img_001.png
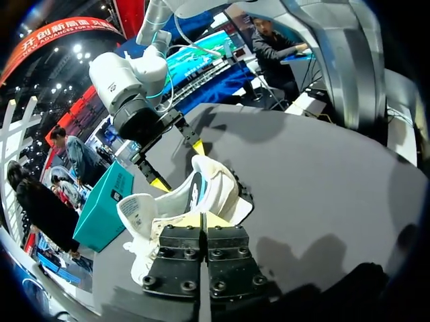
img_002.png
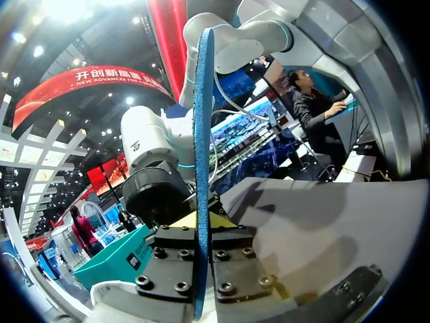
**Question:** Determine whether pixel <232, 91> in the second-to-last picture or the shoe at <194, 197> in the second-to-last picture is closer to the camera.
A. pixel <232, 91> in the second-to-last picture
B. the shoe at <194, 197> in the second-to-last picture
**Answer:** B

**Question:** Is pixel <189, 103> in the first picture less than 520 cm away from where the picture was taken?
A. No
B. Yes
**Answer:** B

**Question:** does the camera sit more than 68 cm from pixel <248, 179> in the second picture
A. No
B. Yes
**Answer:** B

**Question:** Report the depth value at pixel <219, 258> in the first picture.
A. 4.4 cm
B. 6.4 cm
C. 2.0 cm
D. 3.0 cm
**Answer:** B

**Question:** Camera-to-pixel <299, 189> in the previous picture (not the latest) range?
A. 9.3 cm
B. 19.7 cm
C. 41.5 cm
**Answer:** B

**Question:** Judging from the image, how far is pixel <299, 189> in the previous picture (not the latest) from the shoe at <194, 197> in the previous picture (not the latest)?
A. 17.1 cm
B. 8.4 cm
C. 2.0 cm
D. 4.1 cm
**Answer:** A

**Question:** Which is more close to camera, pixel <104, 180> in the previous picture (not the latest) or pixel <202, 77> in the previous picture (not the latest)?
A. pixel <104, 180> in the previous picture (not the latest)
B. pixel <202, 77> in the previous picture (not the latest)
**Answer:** A

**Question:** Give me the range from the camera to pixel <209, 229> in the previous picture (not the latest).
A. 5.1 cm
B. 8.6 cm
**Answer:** B

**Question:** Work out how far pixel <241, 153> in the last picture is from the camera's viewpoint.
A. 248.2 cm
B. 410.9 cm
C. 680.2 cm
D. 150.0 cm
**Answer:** A

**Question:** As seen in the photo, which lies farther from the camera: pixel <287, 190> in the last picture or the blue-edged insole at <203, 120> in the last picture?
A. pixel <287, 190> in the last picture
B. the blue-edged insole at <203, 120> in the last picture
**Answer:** A

